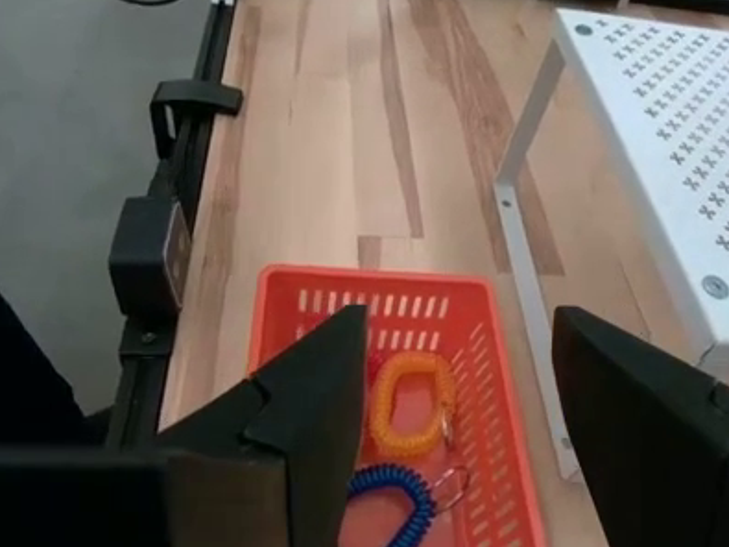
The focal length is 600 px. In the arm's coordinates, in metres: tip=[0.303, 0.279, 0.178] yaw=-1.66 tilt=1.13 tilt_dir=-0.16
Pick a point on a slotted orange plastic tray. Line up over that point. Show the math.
Slotted orange plastic tray: at (430, 309)
Where the gripper would land: below the picture
Offset right in the picture ≈ 0.026 m
Offset up in the picture ≈ 0.116 m
Picture right, in the arm's axes = (cos(yaw), sin(yaw)) = (cos(-1.66), sin(-1.66)) = (-0.089, -0.996)
Picture up, in the arm's axes = (-sin(yaw), cos(yaw)) = (0.996, -0.089)
Move = offset right × picture right + offset up × picture up = 0.026 × (-0.089, -0.996) + 0.116 × (0.996, -0.089) = (0.113, -0.036) m
New position = tip + move = (0.303, 0.279) + (0.113, -0.036) = (0.416, 0.243) m
Length of the move = √(0.113² + (-0.036)²) = 0.119 m
Already lined up (within 0.02 m)? 0.119 ≥ 0.02, so no
